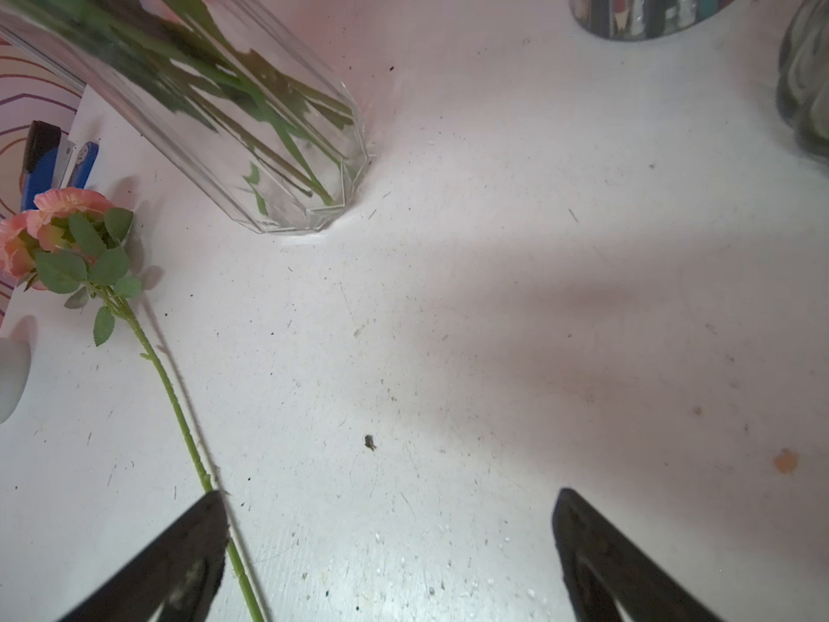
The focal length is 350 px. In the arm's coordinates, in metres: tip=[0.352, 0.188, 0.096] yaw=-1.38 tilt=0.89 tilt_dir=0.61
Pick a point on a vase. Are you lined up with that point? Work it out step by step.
Vase: at (204, 71)
Where the gripper would land if lowered straight down: (471, 478)
Error right in the picture ≈ -0.097 m
Error up in the picture ≈ 0.178 m
Picture right, in the arm's axes = (cos(yaw), sin(yaw)) = (cos(-1.38), sin(-1.38)) = (0.190, -0.982)
Picture up, in the arm's axes = (-sin(yaw), cos(yaw)) = (0.982, 0.190)
Move = error right × picture right + error up × picture up = -0.097 × (0.190, -0.982) + 0.178 × (0.982, 0.190) = (0.156, 0.129) m
Goal = tip + move = (0.352, 0.188) + (0.156, 0.129) = (0.508, 0.317) m
Distance to move = √(0.156² + 0.129²) = 0.202 m
Lined up (within 0.02 m)? 0.202 ≥ 0.02, so no
